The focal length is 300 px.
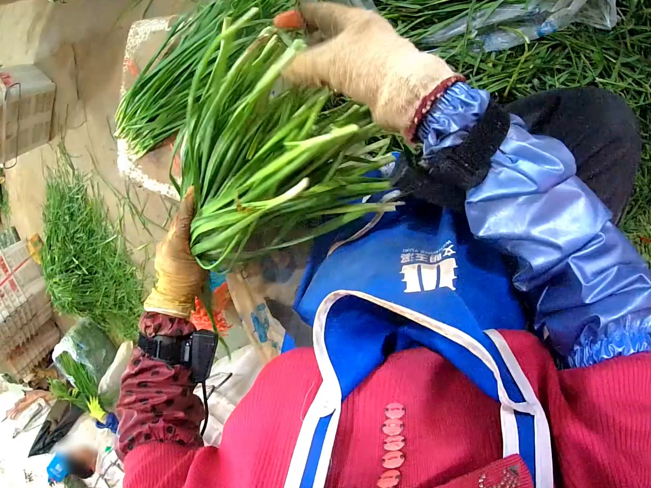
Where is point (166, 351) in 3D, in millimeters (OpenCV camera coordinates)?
(-197, 132, 320)

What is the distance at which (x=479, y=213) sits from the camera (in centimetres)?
19.5

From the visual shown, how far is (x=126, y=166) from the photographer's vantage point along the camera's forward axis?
649mm

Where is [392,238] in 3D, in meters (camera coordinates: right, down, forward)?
(0.070, -0.006, 0.309)

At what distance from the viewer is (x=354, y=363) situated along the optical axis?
0.528ft

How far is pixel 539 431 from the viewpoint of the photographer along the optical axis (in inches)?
3.94

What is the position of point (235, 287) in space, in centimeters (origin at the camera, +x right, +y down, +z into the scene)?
(-12.2, 5.8, 39.2)

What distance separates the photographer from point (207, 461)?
7.07 inches

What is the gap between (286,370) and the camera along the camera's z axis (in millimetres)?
214

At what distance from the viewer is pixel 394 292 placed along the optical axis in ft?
0.823

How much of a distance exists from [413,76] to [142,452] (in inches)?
15.72

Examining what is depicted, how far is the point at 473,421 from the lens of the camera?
0.439ft

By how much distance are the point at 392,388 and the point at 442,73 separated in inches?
8.11

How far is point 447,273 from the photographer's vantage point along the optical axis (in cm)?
24.3
